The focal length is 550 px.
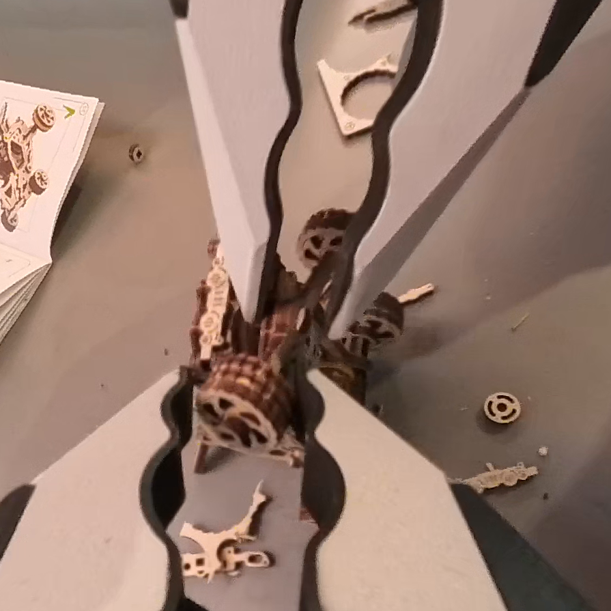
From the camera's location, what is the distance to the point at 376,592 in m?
0.07

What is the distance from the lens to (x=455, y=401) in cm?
22.6

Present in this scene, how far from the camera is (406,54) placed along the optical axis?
0.33 metres

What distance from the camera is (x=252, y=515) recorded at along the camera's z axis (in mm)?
207

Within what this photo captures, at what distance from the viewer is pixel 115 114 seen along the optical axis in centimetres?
34.8
